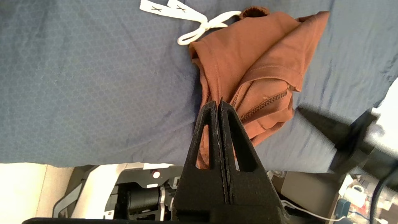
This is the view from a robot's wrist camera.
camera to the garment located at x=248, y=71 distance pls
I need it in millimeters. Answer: Approx. 299 millimeters
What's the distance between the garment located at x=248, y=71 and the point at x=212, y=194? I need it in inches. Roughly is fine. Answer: Approx. 10 inches
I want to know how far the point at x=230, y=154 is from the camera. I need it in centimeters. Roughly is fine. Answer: Approx. 9 centimeters
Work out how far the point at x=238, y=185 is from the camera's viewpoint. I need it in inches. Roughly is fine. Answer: Approx. 3 inches
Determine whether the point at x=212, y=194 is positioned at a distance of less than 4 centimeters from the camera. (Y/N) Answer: N
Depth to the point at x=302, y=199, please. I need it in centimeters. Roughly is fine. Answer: Approx. 130 centimeters
